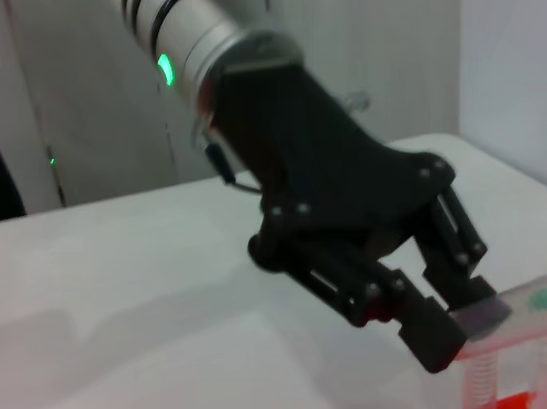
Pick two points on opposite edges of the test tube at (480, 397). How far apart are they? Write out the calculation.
True span ~ 1.4 cm
Endpoints: (462, 397), (496, 398)
Apparent span = sqrt((496 - 462)**2 + (398 - 397)**2) = 34 px
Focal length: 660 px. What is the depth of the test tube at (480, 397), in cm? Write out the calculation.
Depth = focal length * true span / apparent span = 660 * 1.4 / 34 = 27.2 cm
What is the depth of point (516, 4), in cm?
62.7
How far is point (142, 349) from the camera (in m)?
0.465
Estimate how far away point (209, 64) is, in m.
0.289
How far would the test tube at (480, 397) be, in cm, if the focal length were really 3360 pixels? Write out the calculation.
Depth = focal length * true span / apparent span = 3360 * 1.4 / 34 = 138.4 cm
